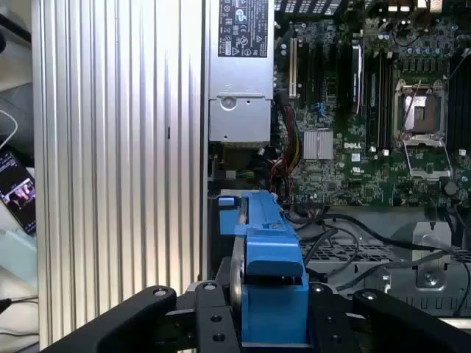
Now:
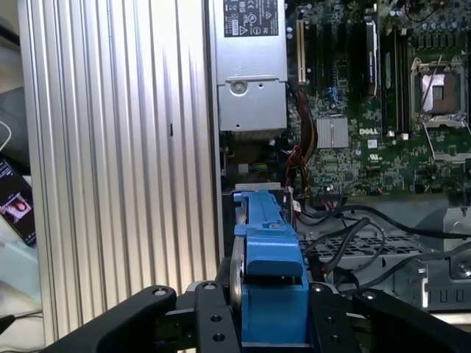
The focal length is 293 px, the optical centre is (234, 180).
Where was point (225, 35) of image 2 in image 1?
[219, 55]
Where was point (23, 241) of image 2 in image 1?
[23, 230]
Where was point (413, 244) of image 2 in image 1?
[386, 253]
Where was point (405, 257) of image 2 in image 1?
[375, 264]
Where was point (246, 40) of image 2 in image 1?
[237, 60]
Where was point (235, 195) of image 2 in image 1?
[220, 199]
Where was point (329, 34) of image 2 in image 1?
[320, 52]
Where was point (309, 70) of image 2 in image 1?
[300, 85]
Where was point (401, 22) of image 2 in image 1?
[388, 45]
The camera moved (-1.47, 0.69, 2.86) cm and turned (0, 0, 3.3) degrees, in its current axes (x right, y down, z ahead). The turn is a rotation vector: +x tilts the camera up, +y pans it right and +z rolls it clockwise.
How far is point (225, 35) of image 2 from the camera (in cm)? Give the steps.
In image 1: (219, 55)
Lens distortion: small
With the camera's turn undone = (219, 55) rotated by (0, 0, -3.3) degrees = (212, 56)
Shift in y = 56 - 35 = 21 px
Pixels from centre = 56 - 180 = -124 px
Depth = (focal length * move down - pixels from centre * move ahead) / shift = (293 * 0.69 - (-124) * 2.86) / 21 = (202.17 - (-354.64)) / 21 = 556.81 / 21 = 26.5 cm
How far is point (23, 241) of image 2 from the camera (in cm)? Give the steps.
In image 1: (23, 230)
Lens distortion: small
With the camera's turn undone = (23, 230) rotated by (0, 0, -3.3) degrees = (26, 242)
Shift in x = 26 - 23 = 3 px, too small to triangulate
Estimated depth ≈ 53.1 cm
